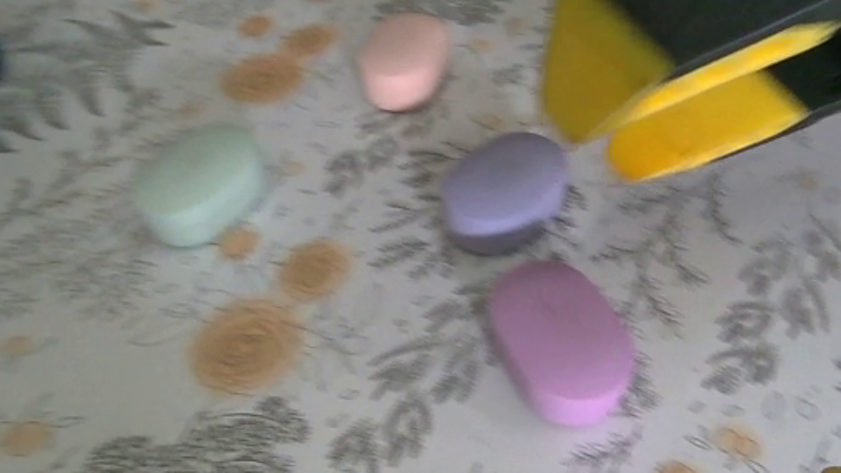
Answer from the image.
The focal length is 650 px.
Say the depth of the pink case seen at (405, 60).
12.5 inches.
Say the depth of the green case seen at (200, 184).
10.3 inches.
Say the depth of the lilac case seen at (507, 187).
10.1 inches.
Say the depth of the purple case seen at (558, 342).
8.4 inches.
